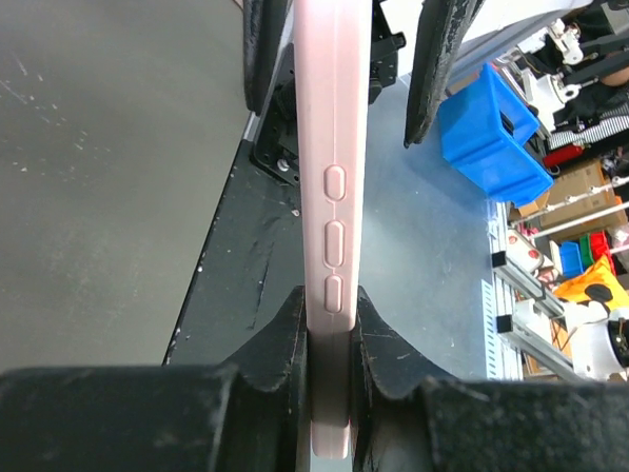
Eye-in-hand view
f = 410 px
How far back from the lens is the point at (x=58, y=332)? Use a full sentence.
In this image, the depth of the point at (x=58, y=332) is roughly 10.3 inches.
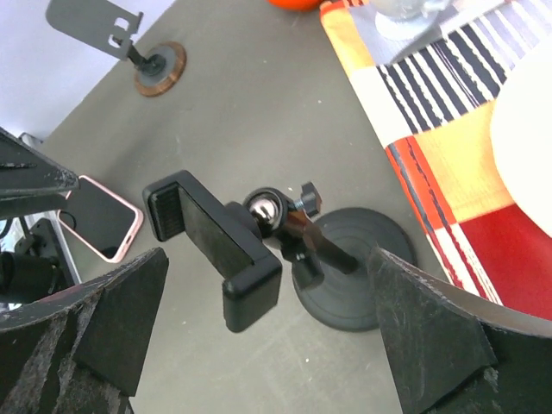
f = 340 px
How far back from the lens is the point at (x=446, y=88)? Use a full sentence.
In this image, the depth of the point at (x=446, y=88) is roughly 12.7 inches.
